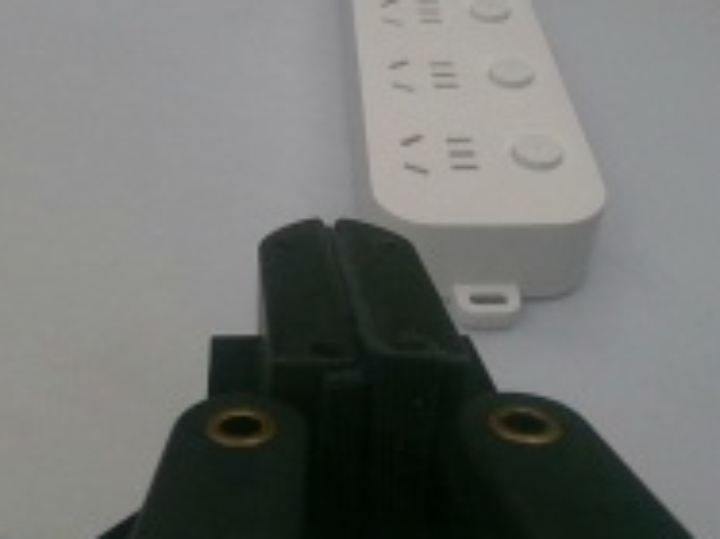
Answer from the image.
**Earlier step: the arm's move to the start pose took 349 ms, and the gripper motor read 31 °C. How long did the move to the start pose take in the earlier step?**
349 ms

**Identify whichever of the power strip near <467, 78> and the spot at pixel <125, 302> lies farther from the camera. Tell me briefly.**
The power strip near <467, 78> is further away.

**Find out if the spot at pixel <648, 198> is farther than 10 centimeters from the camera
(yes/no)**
yes

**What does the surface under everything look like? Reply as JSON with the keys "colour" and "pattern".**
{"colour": "light grey", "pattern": "plain"}

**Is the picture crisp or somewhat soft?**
Somewhat soft and blurry

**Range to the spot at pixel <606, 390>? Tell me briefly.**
Its depth is about 24.0 centimeters.

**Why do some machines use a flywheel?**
A flywheel stores rotational energy and helps keep a machine's speed steady.

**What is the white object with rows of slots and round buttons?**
A power strip

